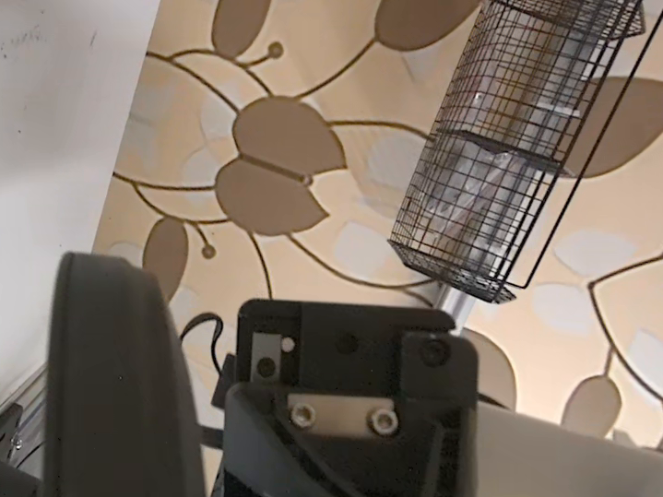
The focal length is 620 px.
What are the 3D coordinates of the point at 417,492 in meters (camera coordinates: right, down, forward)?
(0.019, 0.056, 0.161)

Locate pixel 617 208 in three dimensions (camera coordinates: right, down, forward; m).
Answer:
(0.279, -0.036, 0.773)

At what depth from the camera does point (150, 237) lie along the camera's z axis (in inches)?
29.52

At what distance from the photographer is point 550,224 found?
2.511 ft

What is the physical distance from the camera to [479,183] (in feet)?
2.025

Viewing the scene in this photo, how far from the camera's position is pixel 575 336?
796mm

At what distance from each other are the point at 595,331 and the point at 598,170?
166 millimetres

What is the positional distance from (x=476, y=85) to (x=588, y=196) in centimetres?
21.5

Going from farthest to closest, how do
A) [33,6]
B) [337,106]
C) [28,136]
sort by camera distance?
[337,106]
[28,136]
[33,6]

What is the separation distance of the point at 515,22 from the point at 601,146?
18.7 cm

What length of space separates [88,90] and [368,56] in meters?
0.343

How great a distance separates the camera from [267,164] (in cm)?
74.4

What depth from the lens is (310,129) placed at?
74.0 centimetres

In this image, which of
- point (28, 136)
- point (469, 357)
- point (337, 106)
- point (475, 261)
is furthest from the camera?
point (337, 106)

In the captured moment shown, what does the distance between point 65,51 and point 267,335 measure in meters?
0.306

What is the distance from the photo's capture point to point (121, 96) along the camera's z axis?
58.1 centimetres

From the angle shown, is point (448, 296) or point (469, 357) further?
point (448, 296)

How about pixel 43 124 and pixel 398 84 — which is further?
pixel 398 84

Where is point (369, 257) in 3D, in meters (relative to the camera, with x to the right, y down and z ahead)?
(0.034, 0.012, 0.771)

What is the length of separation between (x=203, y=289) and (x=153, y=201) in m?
0.121

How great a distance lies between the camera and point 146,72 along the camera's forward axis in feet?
2.341

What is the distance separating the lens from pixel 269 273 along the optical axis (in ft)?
2.518

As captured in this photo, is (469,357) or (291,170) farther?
(291,170)
